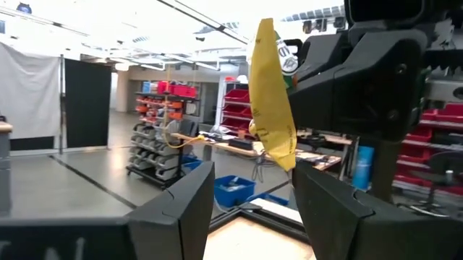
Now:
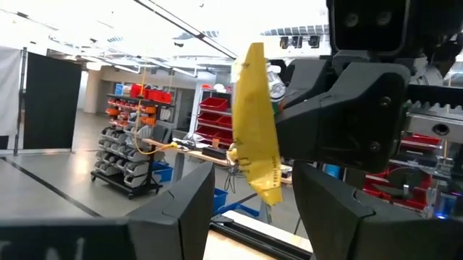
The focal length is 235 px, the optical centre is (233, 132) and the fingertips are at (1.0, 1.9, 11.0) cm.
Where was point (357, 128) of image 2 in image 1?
[376, 98]
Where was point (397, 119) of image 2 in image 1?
[415, 86]
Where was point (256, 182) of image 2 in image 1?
[274, 151]
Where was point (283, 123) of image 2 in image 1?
[296, 95]
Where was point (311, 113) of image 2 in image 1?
[324, 84]
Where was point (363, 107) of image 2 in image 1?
[379, 76]
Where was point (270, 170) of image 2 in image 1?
[287, 138]
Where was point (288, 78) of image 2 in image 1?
[304, 55]
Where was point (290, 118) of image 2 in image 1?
[303, 90]
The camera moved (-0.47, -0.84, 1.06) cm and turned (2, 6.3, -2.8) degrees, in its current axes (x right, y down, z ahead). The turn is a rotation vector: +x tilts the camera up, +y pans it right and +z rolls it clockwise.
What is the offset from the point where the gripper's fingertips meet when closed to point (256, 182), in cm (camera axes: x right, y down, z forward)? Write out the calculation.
Same point in image 1: (274, 151)
Lens distortion: small
With the camera's turn undone = (274, 151) rotated by (-2, -6.3, 2.8) degrees = (247, 160)
Parallax in y = 160 - 182 = -22 px
Pixels from centre = 160 - 132 = 28 px
Depth = (focal length * move down - pixels from centre * move ahead) / parallax = (235 * (-0.84) - 28 * 1.06) / (-22) = (-197.4 - 29.68) / (-22) = -227.08 / (-22) = 10.3 cm
Right of the camera = (x - centre x) * depth / focal length = (256 - 233) * 10.3 / 235 = 1.0 cm
Down from the camera = (y - centre y) * depth / focal length = (182 - 132) * 10.3 / 235 = 2.2 cm
Offset = (right, down, depth) - fingertips = (1.0, 2.2, 10.3) - (1.0, 1.9, 11.0) = (0.0, 0.3, -0.7) cm
Would closing now pinch that exact spot? yes
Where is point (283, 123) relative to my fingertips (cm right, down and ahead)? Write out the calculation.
Same point in image 1: (296, 95)
Lens distortion: small
With the camera's turn undone = (296, 95) rotated by (-2, -6.3, 2.8) degrees = (270, 107)
Parallax in y = 107 - 123 = -16 px
Pixels from centre = 107 - 132 = -25 px
Depth = (focal length * move down - pixels from centre * move ahead) / parallax = (235 * (-0.84) - (-25) * 1.06) / (-16) = (-197.4 - (-26.5)) / (-16) = -170.9 / (-16) = 10.7 cm
Right of the camera = (x - centre x) * depth / focal length = (283 - 233) * 10.7 / 235 = 2.3 cm
Down from the camera = (y - centre y) * depth / focal length = (123 - 132) * 10.7 / 235 = -0.4 cm
Offset = (right, down, depth) - fingertips = (2.3, -0.4, 10.7) - (1.0, 1.9, 11.0) = (1.3, -2.3, -0.3) cm
Would closing now pinch that exact spot? no
